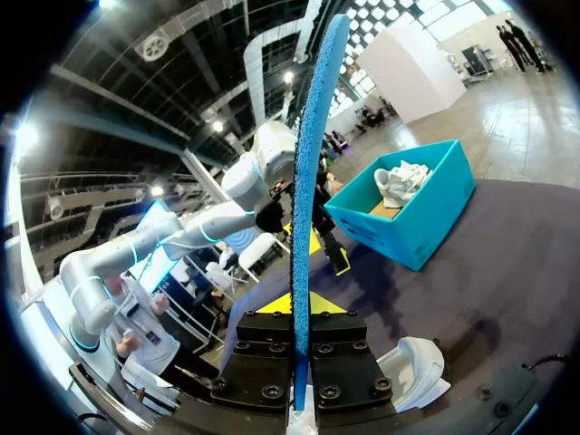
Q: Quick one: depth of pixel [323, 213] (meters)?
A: Looks like 0.303 m.
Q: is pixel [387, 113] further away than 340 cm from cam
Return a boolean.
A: True
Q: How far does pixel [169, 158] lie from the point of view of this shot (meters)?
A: Maybe 5.251 m.
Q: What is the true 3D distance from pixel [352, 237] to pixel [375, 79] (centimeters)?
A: Best guess: 642.3 cm.
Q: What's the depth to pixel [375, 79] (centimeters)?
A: It's about 449.2 cm away.
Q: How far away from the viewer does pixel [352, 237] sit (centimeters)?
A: 60.8 cm, roughly.
